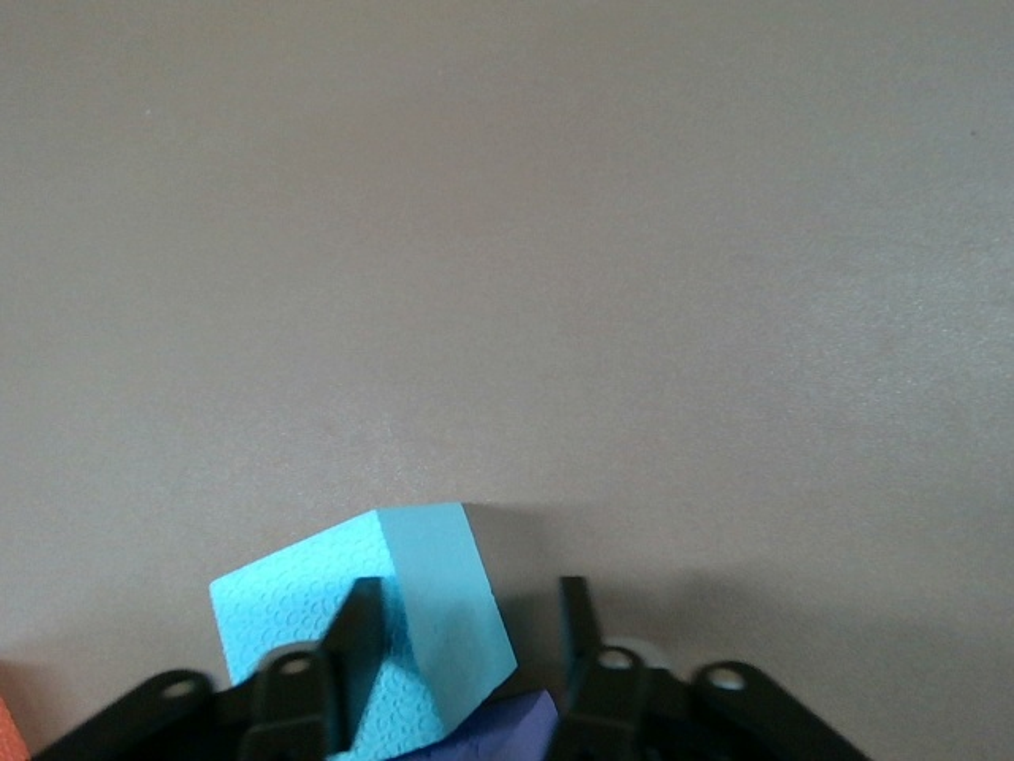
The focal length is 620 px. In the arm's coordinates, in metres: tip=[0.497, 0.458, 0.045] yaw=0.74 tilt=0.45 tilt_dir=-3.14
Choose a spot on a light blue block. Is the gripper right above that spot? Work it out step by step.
Light blue block: pixel (452, 653)
Going straight down, the gripper lands at: (525, 581)
Error right in the image ≈ -0.005 m
Error up in the image ≈ -0.013 m
Image right, in the arm's axes = (cos(yaw), sin(yaw)) = (cos(0.74), sin(0.74)) = (0.738, 0.674)
Image up, in the arm's axes = (-sin(yaw), cos(yaw)) = (-0.674, 0.738)
Move = error right × image right + error up × image up = -0.005 × (0.738, 0.674) + (-0.013) × (-0.674, 0.738) = (0.005, -0.013) m
Target = tip + move = (0.497, 0.458) + (0.005, -0.013) = (0.502, 0.445) m
Distance to move = √(0.005² + (-0.013)²) = 0.014 m
Lined up (within 0.02 m)? 0.014 < 0.02, so yes
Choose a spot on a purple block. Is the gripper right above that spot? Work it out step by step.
Purple block: pixel (509, 730)
Going straight down, the gripper lands at: (525, 581)
Error right in the image ≈ 0.005 m (measured in the arm's xy plane; from this camera angle, the point appears left of the landing spot)
Error up in the image ≈ -0.036 m
Image right, in the arm's axes = (cos(yaw), sin(yaw)) = (cos(0.74), sin(0.74)) = (0.738, 0.674)
Image up, in the arm's axes = (-sin(yaw), cos(yaw)) = (-0.674, 0.738)
Move = error right × image right + error up × image up = 0.005 × (0.738, 0.674) + (-0.036) × (-0.674, 0.738) = (0.028, -0.023) m
Target = tip + move = (0.497, 0.458) + (0.028, -0.023) = (0.525, 0.435) m
Distance to move = √(0.028² + (-0.023)²) = 0.036 m
Lined up (within 0.02 m)? 0.036 ≥ 0.02, so no
